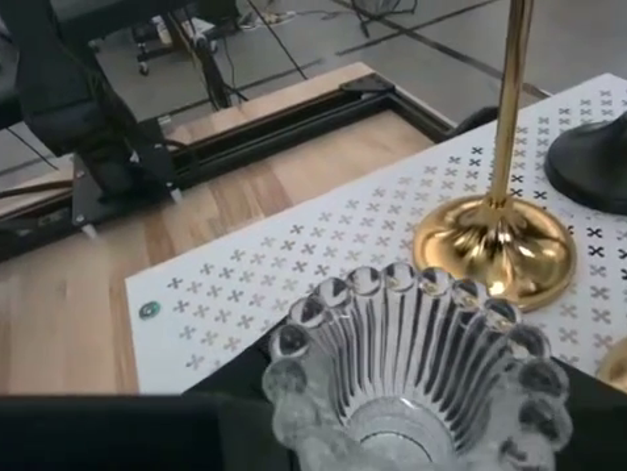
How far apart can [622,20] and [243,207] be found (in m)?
3.194

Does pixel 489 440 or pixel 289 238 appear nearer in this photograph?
pixel 489 440

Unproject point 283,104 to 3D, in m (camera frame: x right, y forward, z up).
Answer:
(-0.045, 0.664, 0.201)

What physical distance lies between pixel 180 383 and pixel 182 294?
47 millimetres

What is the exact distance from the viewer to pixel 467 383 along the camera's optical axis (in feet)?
0.253

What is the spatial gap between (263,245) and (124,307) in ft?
0.892

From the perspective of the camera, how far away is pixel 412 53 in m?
2.825

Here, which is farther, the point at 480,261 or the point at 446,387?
the point at 480,261

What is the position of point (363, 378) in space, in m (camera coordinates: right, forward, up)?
(0.011, 0.093, -0.031)

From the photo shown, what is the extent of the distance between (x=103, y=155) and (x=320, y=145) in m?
0.258

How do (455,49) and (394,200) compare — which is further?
(455,49)

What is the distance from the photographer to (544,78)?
224.7cm

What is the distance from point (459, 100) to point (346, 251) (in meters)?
2.314

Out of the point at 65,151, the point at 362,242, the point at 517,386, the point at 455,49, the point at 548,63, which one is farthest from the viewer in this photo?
the point at 455,49

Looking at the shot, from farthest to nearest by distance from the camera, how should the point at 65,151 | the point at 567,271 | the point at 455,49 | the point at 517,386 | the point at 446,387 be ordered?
the point at 455,49
the point at 65,151
the point at 567,271
the point at 446,387
the point at 517,386

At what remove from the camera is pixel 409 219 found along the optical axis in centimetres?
20.8

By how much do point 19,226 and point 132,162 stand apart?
0.149m

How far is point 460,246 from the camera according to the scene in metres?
0.170

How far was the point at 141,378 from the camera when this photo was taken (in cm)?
17.5

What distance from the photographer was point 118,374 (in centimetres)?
37.1

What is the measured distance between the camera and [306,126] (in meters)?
0.578

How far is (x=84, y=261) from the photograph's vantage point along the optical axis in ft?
1.618

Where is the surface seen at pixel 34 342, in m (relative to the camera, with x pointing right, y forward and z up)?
(-0.262, 0.418, -0.101)
